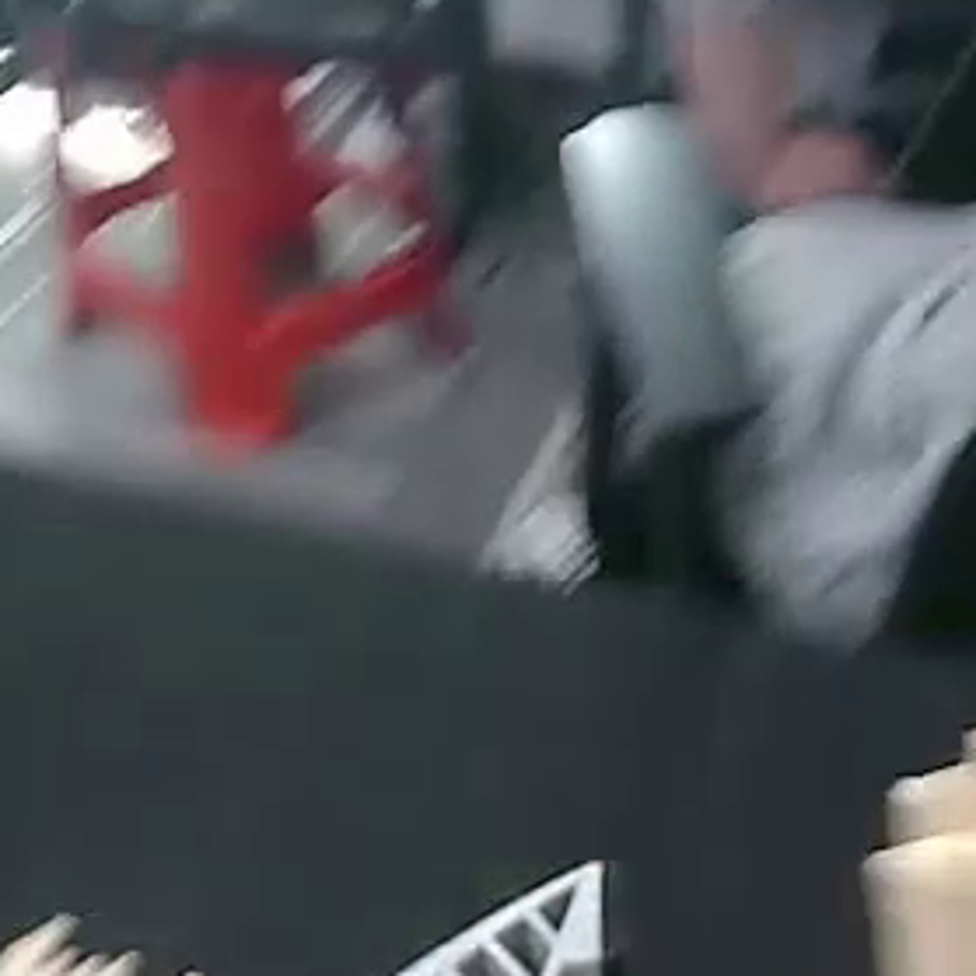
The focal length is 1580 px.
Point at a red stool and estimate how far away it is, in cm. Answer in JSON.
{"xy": [246, 313], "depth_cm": 150.3}
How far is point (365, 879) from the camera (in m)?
0.38
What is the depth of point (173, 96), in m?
1.38
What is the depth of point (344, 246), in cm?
168.0
